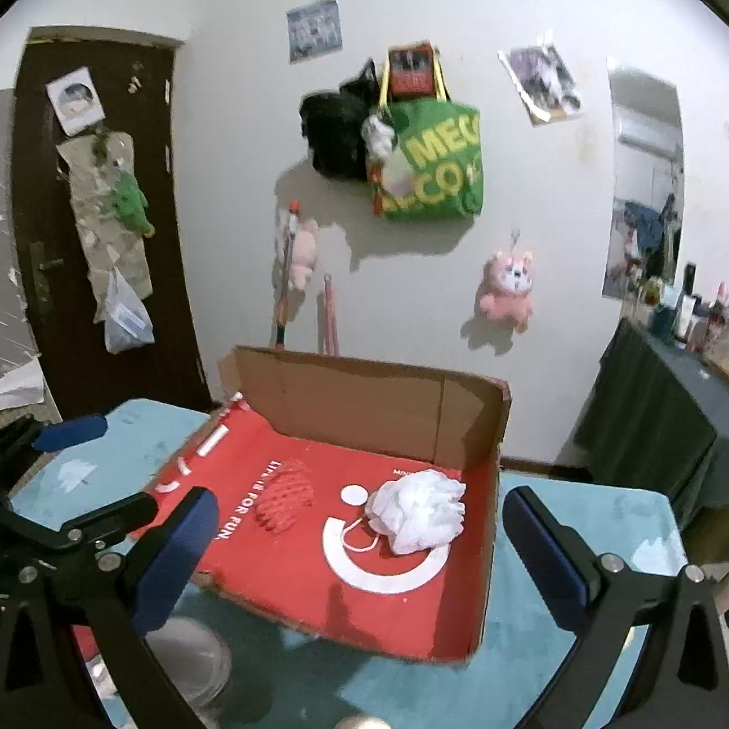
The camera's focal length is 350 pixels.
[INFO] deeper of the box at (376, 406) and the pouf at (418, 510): The box
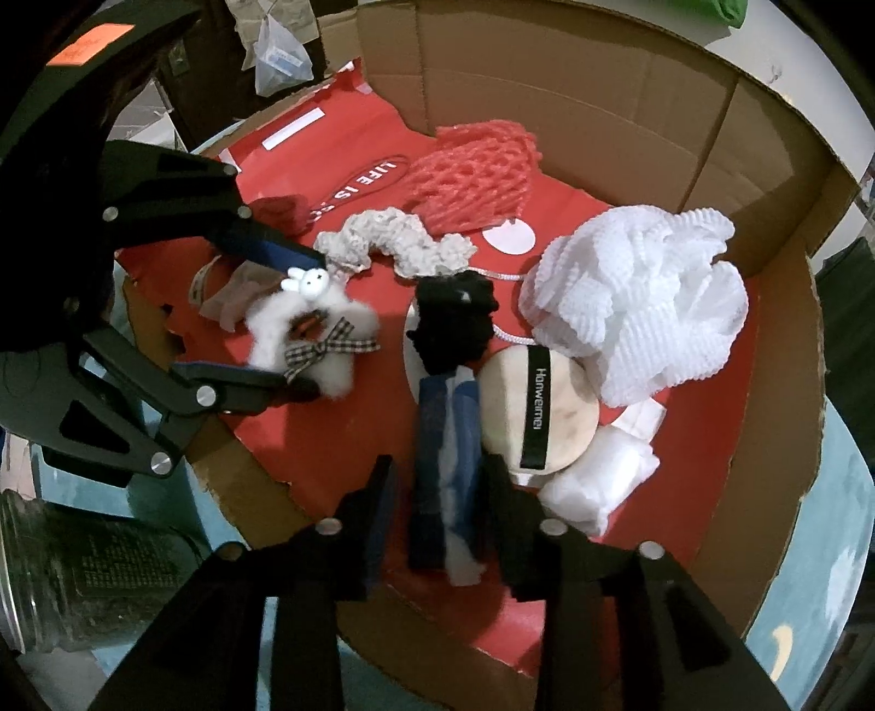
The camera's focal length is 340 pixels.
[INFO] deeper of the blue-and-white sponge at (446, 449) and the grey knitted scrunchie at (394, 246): The grey knitted scrunchie
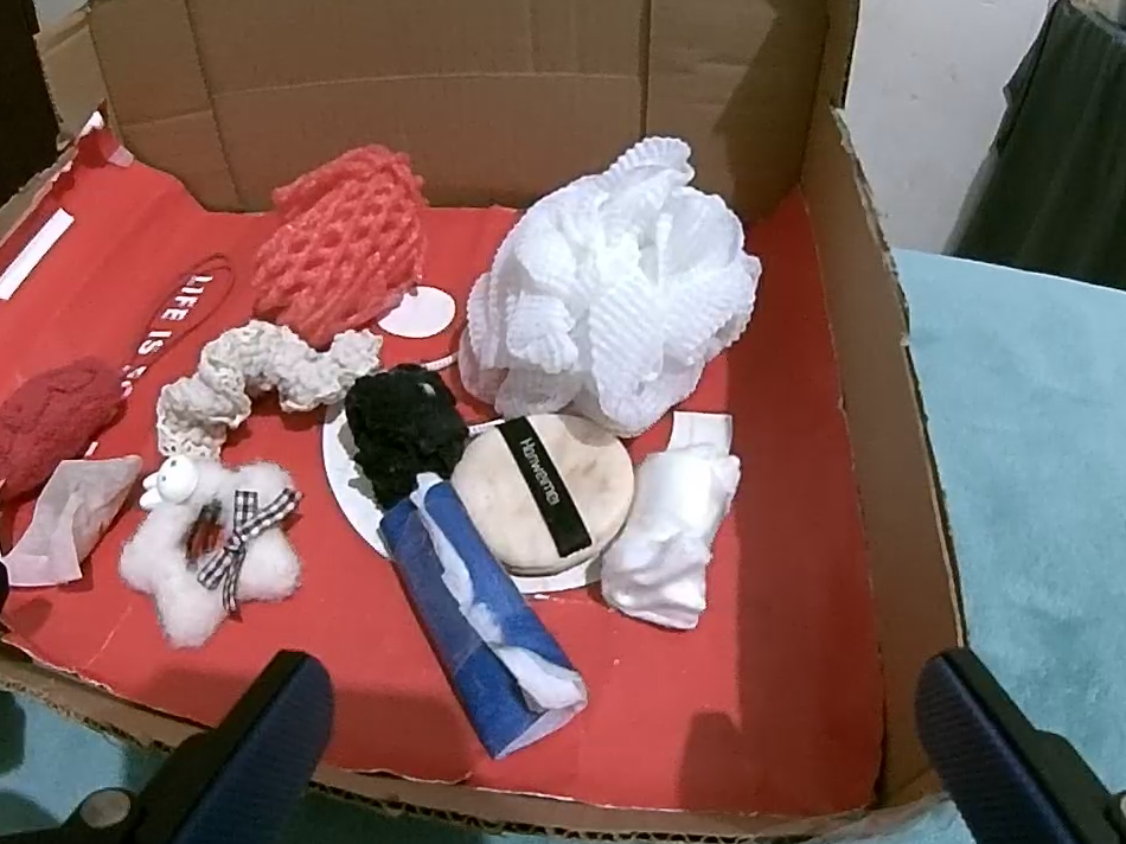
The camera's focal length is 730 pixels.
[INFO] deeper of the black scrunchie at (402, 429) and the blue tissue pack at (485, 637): The black scrunchie
